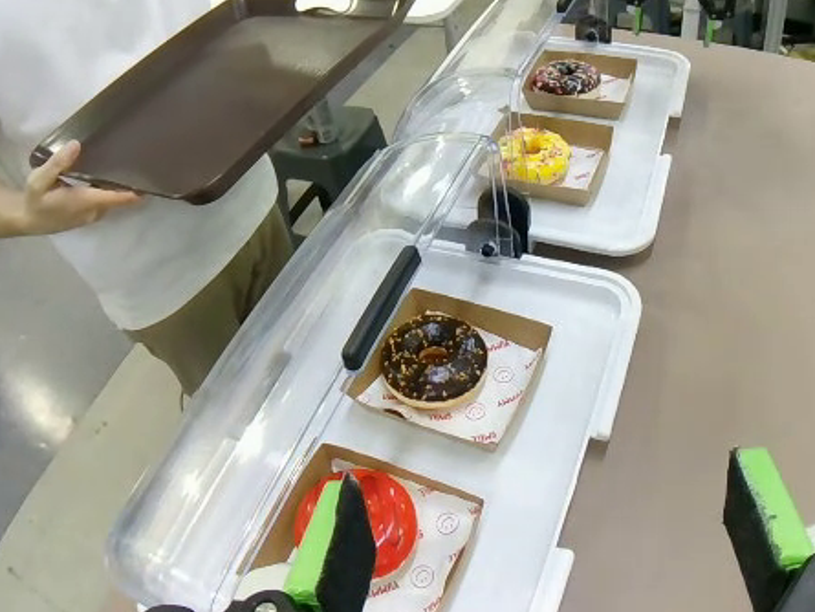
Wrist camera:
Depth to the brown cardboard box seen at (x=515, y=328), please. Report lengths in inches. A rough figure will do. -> 23 in
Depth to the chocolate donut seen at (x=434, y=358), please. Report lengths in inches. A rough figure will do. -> 22 in
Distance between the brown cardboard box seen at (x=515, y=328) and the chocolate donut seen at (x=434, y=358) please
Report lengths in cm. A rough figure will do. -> 8 cm
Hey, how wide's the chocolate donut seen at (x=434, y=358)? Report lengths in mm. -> 89 mm
